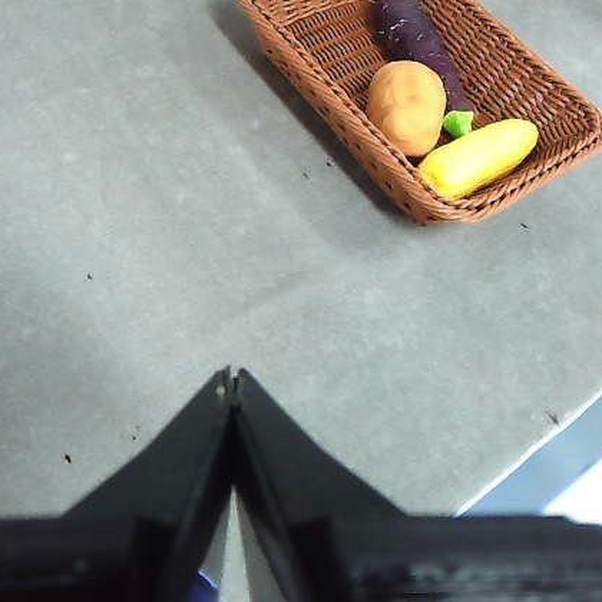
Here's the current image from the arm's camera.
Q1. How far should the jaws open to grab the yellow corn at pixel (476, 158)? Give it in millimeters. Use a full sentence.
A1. A grasp on the yellow corn at pixel (476, 158) requires a jaw opening of about 41 mm.

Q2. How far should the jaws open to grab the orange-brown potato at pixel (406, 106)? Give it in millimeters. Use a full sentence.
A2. A grasp on the orange-brown potato at pixel (406, 106) requires a jaw opening of about 58 mm.

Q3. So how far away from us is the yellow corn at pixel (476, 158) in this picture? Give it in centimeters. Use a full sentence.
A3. From the viewpoint of this photo, the yellow corn at pixel (476, 158) is 47.9 cm away.

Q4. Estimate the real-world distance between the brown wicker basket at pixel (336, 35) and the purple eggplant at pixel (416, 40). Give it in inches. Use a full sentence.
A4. The direct distance between the brown wicker basket at pixel (336, 35) and the purple eggplant at pixel (416, 40) works out to 3.0 in.

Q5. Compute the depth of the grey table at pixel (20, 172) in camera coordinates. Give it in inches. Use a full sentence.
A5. The estimated depth of the grey table at pixel (20, 172) from the camera is 18.8 in.

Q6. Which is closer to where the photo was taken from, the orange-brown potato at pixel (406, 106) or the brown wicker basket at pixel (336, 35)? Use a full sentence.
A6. Comparing the orange-brown potato at pixel (406, 106) and the brown wicker basket at pixel (336, 35), the smaller distance from the camera belongs to the orange-brown potato.

